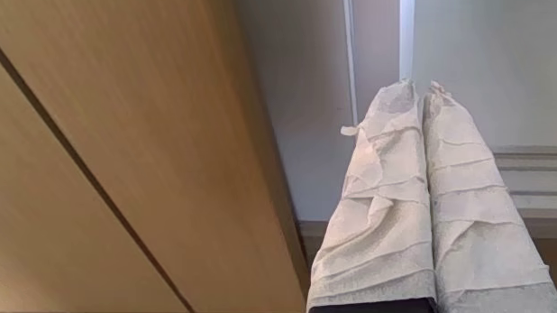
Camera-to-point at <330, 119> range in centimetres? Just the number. 61.6
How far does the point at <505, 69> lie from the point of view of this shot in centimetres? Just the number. 90.2
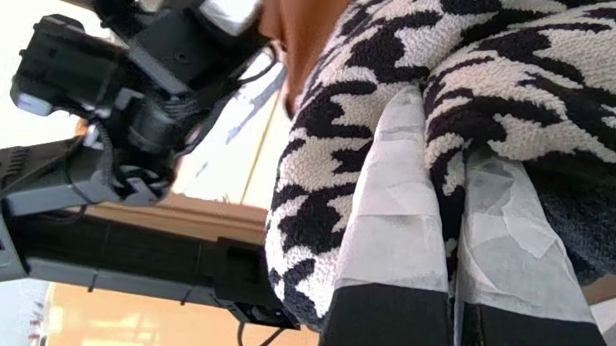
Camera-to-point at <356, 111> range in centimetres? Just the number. 15.6
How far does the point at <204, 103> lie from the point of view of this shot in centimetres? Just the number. 40.0
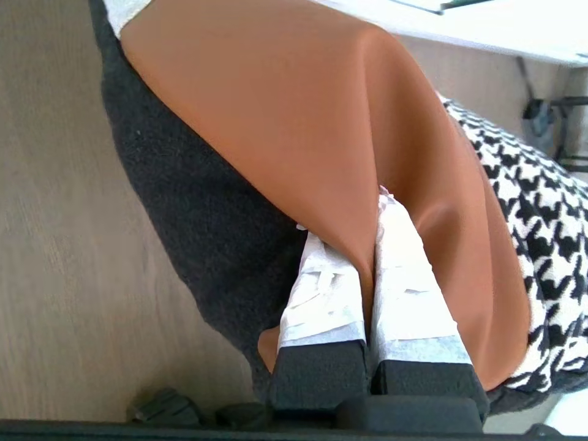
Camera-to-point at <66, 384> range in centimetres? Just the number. 53.5
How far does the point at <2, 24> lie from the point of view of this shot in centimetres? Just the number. 46.1
